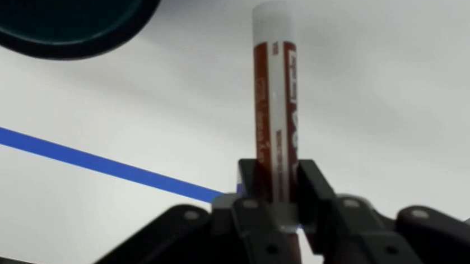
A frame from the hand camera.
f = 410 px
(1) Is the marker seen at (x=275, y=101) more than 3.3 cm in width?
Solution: No.
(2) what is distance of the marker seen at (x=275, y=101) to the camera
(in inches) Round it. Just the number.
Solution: 6
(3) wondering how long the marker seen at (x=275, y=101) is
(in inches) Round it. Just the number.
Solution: 3
